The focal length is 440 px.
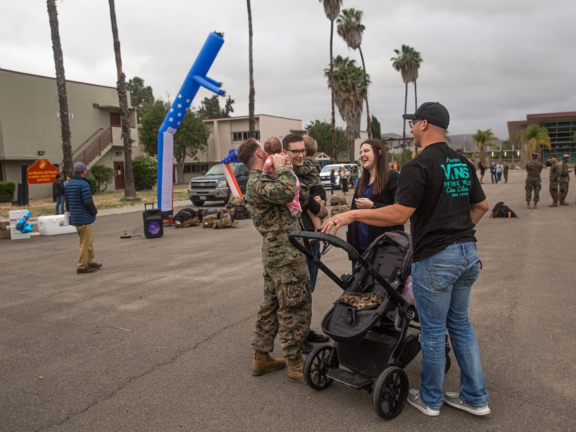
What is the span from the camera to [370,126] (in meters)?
46.5

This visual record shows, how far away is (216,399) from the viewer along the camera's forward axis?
3438 millimetres

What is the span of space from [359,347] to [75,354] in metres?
2.89

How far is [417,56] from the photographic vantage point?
57.4 meters

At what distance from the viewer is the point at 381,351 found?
3113 mm

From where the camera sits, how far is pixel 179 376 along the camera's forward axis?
151 inches

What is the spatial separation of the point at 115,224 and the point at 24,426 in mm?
12649

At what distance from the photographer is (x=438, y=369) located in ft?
9.79

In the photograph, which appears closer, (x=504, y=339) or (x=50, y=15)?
(x=504, y=339)

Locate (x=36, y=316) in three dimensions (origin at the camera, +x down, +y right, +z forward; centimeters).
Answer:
(125, -314, 563)

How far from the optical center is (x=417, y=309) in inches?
120

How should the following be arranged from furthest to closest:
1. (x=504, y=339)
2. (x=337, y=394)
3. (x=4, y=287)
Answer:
(x=4, y=287) > (x=504, y=339) > (x=337, y=394)

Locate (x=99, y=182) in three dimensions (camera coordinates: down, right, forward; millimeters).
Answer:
(-2295, -12998, 31007)

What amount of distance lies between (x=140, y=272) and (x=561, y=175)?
47.7 feet

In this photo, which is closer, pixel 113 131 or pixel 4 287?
pixel 4 287

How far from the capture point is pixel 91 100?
32053mm

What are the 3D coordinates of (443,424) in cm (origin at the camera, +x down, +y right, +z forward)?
(141, 105, 296)

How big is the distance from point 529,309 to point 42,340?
17.9 ft

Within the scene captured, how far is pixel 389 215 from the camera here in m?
2.85

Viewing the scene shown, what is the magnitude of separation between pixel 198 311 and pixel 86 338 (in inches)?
50.3

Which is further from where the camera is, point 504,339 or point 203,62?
point 203,62

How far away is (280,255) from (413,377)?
151 centimetres

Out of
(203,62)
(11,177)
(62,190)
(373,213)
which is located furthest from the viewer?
(11,177)
